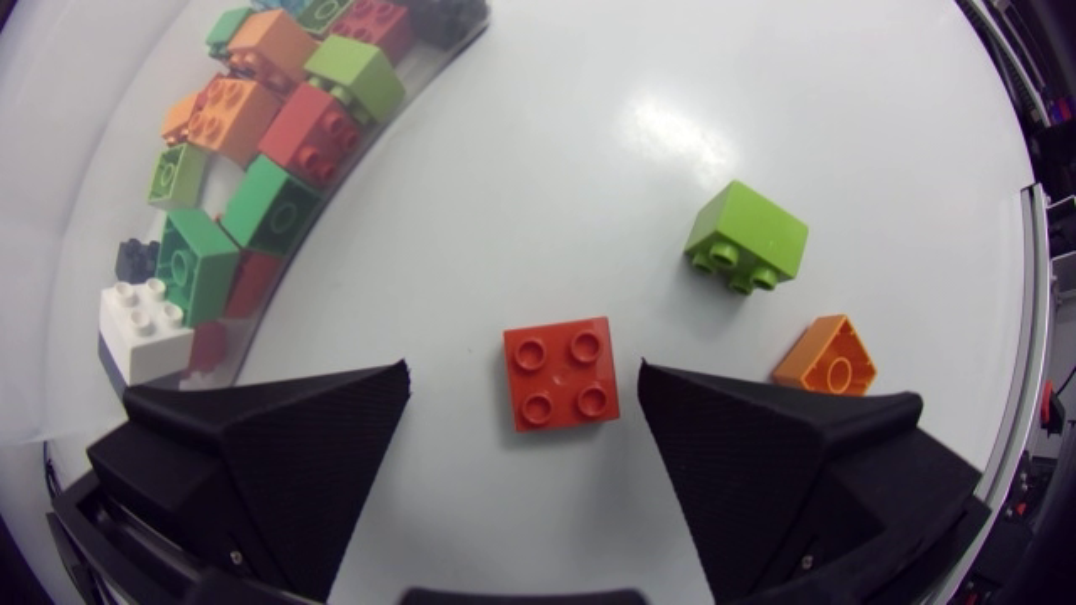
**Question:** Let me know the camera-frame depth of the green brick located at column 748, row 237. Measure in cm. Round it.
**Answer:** Seen from the camera, the green brick located at column 748, row 237 lies at a depth of 10cm.

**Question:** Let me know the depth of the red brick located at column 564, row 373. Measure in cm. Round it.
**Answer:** Seen from the camera, the red brick located at column 564, row 373 lies at a depth of 11cm.

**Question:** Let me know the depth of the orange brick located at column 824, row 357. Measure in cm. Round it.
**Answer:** Seen from the camera, the orange brick located at column 824, row 357 lies at a depth of 10cm.

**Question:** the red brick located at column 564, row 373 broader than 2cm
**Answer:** Yes.

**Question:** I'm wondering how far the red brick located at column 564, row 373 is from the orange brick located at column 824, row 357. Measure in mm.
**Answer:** The straight-line distance between the orange brick located at column 824, row 357 and the red brick located at column 564, row 373 is 97mm.

